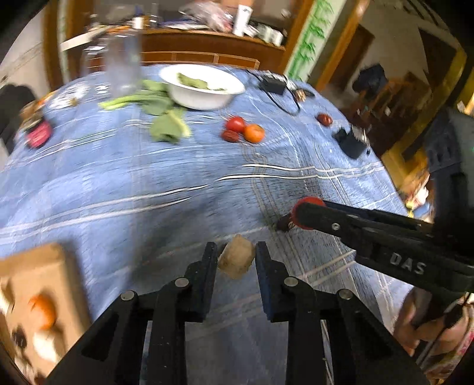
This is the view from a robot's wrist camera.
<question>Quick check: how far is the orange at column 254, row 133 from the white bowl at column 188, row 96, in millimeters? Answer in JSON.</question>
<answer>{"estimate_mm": 123}</answer>
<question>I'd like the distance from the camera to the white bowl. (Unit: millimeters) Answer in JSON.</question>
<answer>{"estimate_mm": 254}</answer>
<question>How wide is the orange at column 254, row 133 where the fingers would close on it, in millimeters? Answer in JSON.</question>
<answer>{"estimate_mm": 32}</answer>
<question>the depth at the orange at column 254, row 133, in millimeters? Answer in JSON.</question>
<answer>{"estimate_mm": 270}</answer>
